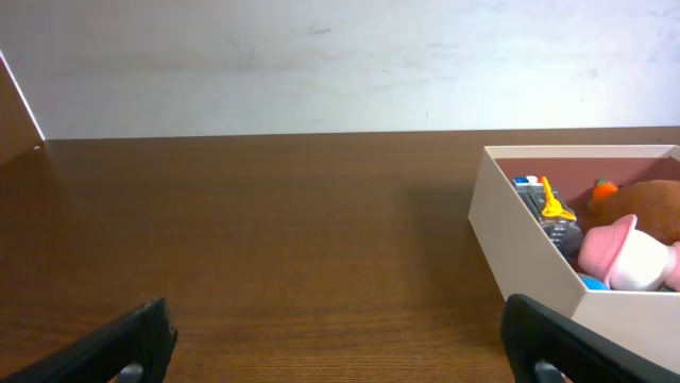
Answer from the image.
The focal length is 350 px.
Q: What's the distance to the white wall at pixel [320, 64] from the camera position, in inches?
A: around 22.1 in
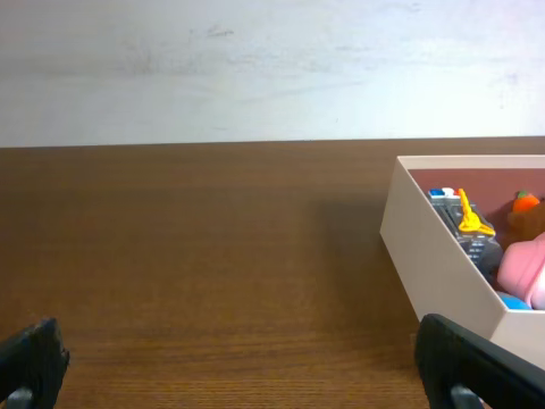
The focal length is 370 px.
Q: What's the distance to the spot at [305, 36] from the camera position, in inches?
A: around 21.4 in
